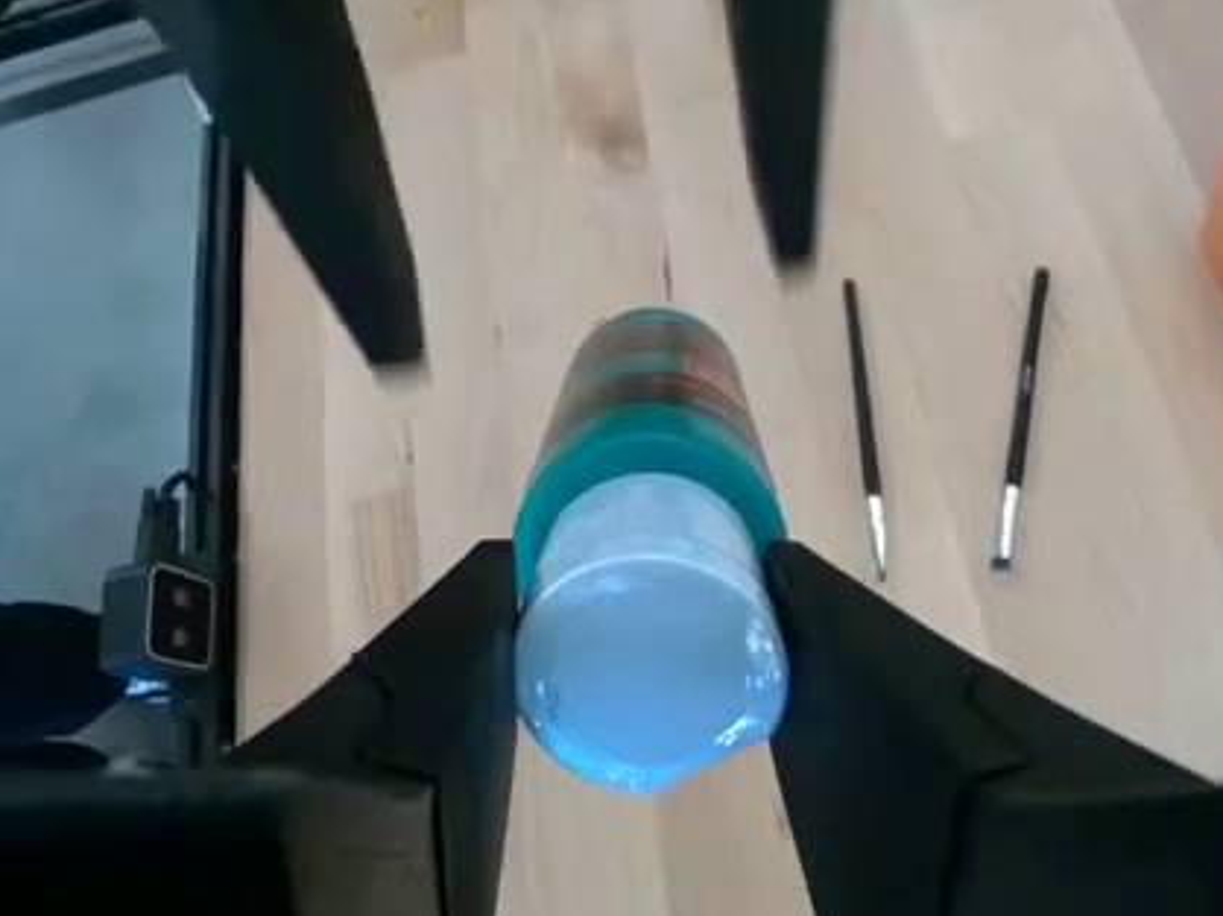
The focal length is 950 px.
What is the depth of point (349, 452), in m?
0.48
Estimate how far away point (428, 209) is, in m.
0.52
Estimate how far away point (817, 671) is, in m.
0.08
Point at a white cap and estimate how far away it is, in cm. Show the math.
Location: (648, 645)
Edges: (594, 488), (682, 779)
Span in the image = sqrt((682 - 594)^2 + (779 - 488)^2) = 304 px
True span: about 3.1 cm
Distance from the camera = focal length * true span / span in the image = 950 * 3.1 / 304 = 9.7 cm
